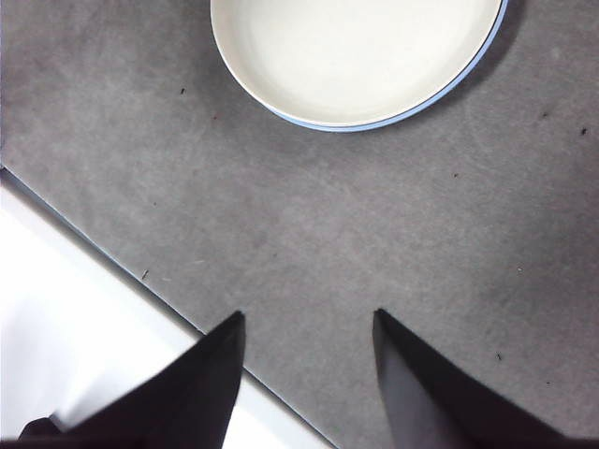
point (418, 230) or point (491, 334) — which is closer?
point (491, 334)

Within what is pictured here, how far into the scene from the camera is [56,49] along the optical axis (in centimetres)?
42.2

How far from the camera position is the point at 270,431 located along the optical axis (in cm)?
29.5

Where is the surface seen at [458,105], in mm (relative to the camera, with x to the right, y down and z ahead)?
(104, -81, 291)

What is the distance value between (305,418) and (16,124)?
395 millimetres

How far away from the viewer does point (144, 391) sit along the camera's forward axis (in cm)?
8.0

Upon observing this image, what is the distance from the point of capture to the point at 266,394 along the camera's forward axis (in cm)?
30.1

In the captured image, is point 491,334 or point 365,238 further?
point 365,238

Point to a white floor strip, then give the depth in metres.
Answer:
(75, 309), 0.363 metres

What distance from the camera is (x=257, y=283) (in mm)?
317

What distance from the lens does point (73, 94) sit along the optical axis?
1.327ft

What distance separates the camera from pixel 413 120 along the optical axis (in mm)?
299

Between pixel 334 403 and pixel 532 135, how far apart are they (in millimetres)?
219

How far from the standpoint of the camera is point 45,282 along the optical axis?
0.378 m

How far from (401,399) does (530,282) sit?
0.201 meters

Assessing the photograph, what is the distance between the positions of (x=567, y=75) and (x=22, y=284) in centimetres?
46.6

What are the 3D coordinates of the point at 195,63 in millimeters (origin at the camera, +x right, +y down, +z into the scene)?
(-97, -139, 366)

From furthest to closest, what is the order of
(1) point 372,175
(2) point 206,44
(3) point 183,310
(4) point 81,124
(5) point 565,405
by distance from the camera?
(4) point 81,124, (2) point 206,44, (3) point 183,310, (1) point 372,175, (5) point 565,405
